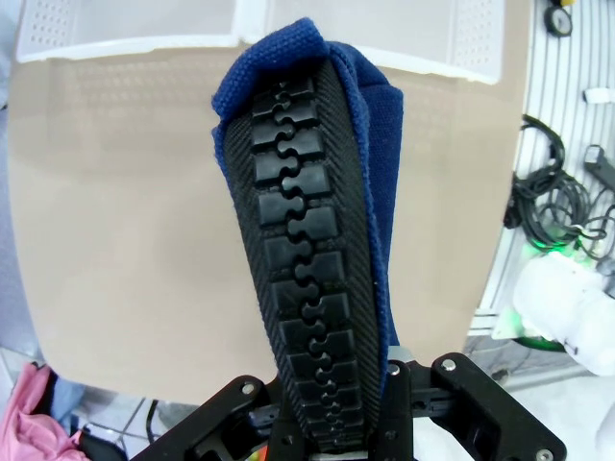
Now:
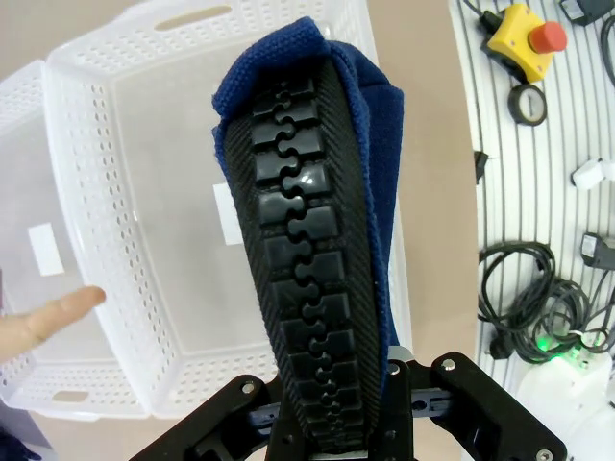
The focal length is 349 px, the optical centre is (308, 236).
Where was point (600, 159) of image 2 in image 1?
[607, 87]
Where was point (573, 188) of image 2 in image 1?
[583, 103]
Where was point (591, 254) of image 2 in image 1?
[594, 160]
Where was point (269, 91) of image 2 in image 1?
on the gripper
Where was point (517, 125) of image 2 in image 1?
[548, 34]
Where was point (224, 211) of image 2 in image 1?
out of view
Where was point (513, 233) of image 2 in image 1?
[535, 112]
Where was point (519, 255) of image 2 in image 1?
[537, 134]
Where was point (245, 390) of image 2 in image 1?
on the gripper
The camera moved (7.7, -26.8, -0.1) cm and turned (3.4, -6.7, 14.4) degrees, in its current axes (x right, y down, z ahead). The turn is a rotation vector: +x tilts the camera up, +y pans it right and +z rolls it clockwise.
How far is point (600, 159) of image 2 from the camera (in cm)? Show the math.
In image 1: (607, 87)
Lens distortion: too large to triangulate
Depth ≈ 38.1 cm
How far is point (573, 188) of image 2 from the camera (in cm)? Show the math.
In image 1: (583, 103)
Lens distortion: too large to triangulate
Depth ≈ 42.0 cm
